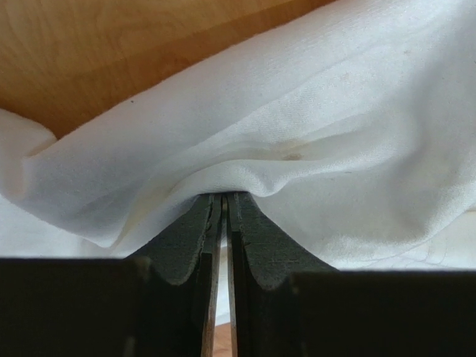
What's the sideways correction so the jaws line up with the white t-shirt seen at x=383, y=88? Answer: 4.5 cm to the right
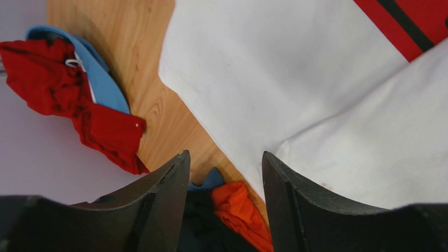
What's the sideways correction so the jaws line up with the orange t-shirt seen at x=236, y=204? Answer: 1.4 cm to the right
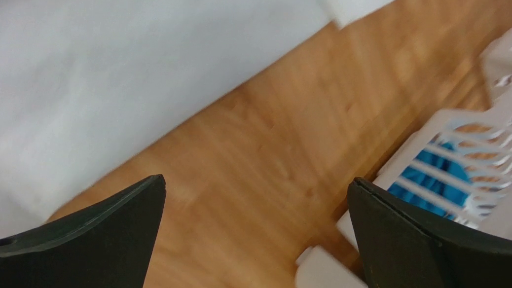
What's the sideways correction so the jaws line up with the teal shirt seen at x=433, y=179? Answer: 15.5 cm to the right
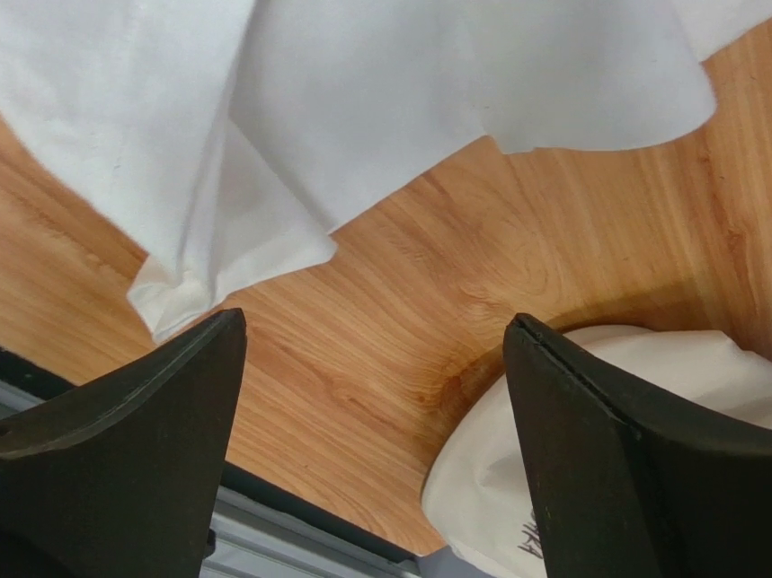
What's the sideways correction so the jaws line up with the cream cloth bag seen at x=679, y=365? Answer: 13.4 cm to the right
